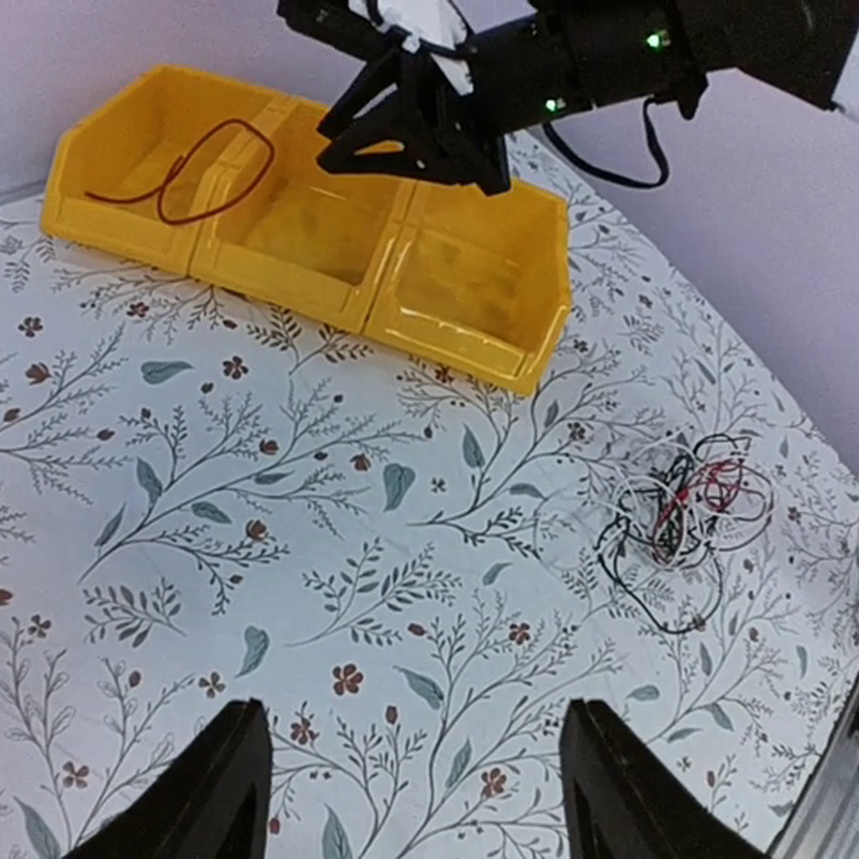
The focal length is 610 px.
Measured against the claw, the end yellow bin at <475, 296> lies right.
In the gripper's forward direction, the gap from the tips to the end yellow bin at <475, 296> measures 41.1cm.
